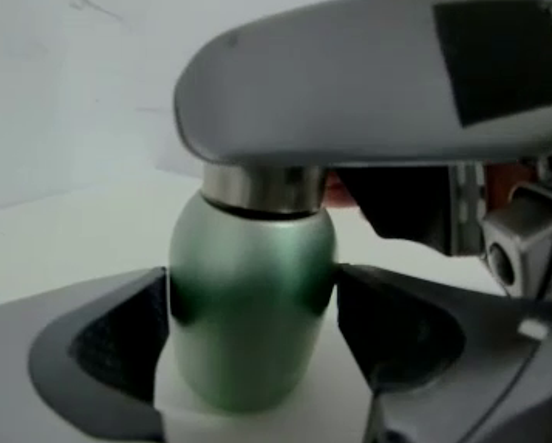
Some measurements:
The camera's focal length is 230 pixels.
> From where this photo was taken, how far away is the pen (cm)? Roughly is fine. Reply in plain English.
There isn't a pen in this view.
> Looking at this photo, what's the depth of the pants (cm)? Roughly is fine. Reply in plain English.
I can't tell, because I don't see any pants.
